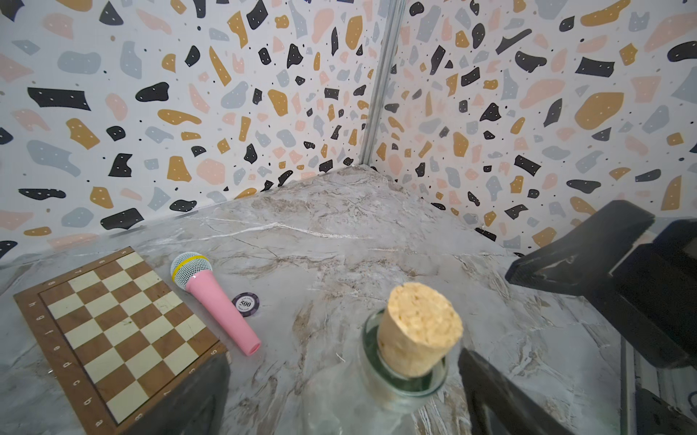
- lateral correction for the chessboard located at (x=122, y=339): left
- distance from fingertips to the poker chip (millimeters): 314
- the pink microphone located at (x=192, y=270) from gripper fingertips (millimeters): 324
- the chessboard distance along gripper axis (millimeters): 130
